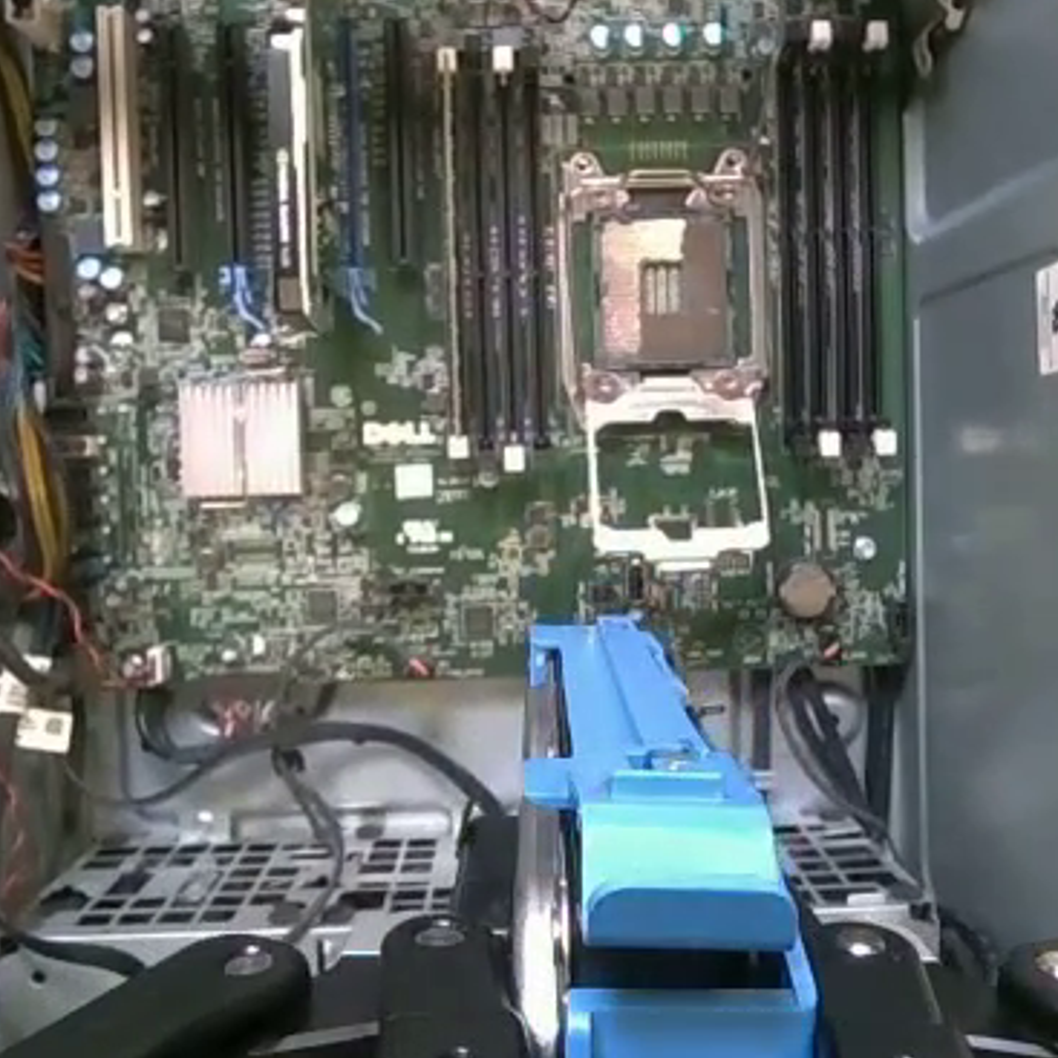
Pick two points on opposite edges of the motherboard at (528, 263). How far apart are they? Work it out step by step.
True size: about 31.9 cm
Endpoints: (64, 279), (897, 251)
Apparent size = sqrt((897 - 64)^2 + (279 - 251)^2) = 833 px
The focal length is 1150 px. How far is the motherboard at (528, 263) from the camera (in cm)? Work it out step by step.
Distance = focal length * true size / apparent size = 1150 * 31.9 / 833 = 44.0 cm
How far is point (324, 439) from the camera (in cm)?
43.9
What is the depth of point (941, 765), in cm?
42.3
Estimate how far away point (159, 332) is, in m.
0.43
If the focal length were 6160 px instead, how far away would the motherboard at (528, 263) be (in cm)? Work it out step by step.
Distance = focal length * true size / apparent size = 6160 * 31.9 / 833 = 235.9 cm
